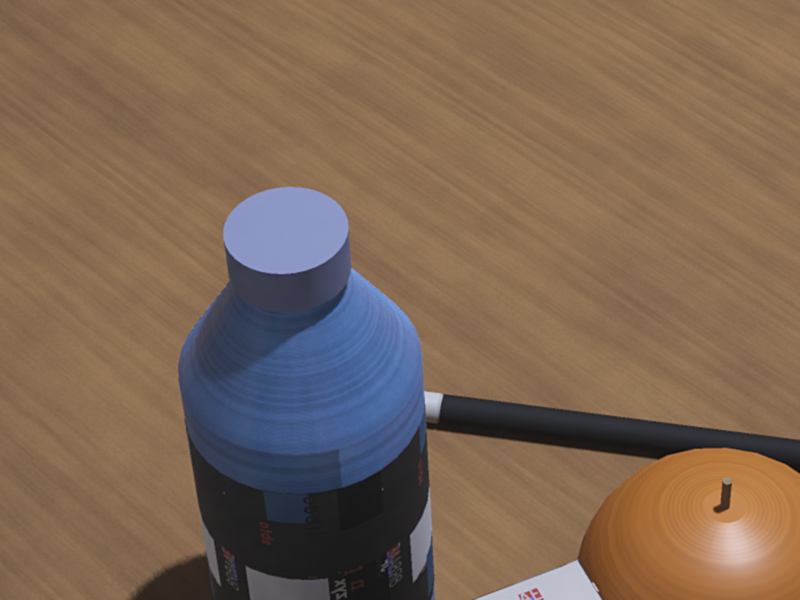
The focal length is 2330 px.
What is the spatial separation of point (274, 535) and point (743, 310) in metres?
0.213

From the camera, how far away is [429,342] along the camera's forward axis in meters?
0.738

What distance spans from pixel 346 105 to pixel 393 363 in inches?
10.18

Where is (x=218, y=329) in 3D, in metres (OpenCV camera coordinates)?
(-0.045, 0.007, 0.572)

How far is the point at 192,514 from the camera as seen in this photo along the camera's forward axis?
2.273 ft

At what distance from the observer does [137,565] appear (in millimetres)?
680

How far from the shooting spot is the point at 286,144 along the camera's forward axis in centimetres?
80.7

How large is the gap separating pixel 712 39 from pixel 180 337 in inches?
9.06

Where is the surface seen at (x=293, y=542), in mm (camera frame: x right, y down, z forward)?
(-27, 62, 593)

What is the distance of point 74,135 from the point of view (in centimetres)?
81.5

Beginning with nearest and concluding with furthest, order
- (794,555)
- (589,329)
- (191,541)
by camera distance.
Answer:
(794,555), (191,541), (589,329)

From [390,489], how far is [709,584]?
0.275 feet

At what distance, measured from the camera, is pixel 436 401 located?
27.88 inches

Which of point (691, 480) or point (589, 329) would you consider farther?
point (589, 329)

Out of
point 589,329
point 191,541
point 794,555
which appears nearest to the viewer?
point 794,555

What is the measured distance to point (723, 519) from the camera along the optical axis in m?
0.593

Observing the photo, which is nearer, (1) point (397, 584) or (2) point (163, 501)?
(1) point (397, 584)

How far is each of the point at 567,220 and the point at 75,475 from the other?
186mm

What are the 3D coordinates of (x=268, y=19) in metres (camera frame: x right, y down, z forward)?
(-0.048, -0.103, 0.856)

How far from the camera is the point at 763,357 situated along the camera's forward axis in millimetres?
727

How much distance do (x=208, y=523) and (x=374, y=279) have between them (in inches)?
6.56

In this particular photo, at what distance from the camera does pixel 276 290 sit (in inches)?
21.69
